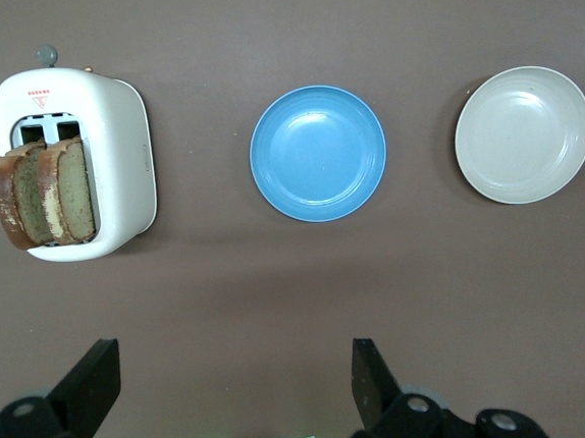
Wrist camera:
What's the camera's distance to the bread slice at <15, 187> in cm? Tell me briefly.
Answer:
Maybe 38.5 centimetres.
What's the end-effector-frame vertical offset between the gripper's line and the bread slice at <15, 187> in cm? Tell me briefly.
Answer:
A correction of 5.2 centimetres up.
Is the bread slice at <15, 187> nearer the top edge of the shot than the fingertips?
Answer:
Yes.
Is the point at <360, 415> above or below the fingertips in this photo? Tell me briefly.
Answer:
In the photo, the point at <360, 415> is below the fingertips.
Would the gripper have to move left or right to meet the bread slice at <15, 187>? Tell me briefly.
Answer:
Left, that's it.
